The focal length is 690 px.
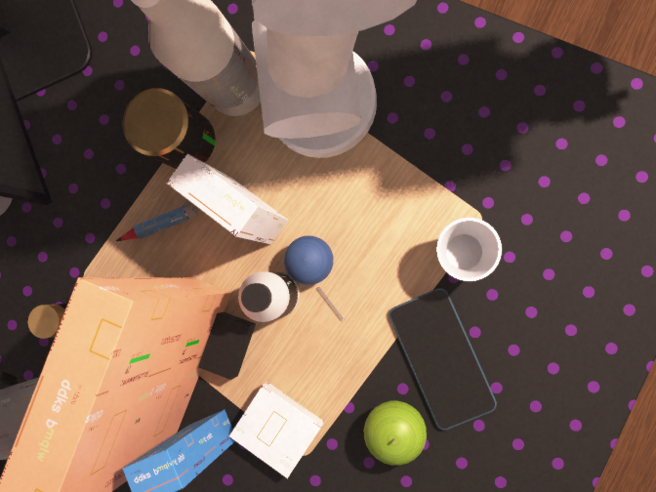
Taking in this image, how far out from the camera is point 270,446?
790 mm

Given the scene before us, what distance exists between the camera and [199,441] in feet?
2.340

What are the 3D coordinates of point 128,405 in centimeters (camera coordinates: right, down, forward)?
(-18.1, 14.5, 62.4)

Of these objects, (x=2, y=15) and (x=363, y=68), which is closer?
(x=363, y=68)

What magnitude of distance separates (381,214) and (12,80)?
1.635ft

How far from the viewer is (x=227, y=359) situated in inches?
31.33

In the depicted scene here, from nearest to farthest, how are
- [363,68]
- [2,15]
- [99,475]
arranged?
[99,475]
[363,68]
[2,15]

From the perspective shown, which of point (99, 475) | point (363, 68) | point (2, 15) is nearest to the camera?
point (99, 475)

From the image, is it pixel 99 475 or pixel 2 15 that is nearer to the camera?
pixel 99 475

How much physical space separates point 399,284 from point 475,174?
15.5cm

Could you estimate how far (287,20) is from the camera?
16.65 inches

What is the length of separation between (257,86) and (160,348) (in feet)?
1.077

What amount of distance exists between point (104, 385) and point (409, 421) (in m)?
0.338

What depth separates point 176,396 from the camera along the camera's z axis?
2.521ft

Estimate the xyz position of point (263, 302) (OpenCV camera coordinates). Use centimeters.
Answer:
(-6.7, 5.8, 70.9)

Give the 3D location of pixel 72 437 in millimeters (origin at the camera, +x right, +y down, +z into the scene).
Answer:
(-202, 152, 543)

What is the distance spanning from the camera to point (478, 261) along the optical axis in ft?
2.601

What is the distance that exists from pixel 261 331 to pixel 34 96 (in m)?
0.419

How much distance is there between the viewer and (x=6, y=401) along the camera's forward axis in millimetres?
669

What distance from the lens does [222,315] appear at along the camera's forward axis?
79.9 centimetres

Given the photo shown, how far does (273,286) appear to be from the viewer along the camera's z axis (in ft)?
2.396

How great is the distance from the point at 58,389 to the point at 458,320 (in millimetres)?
438
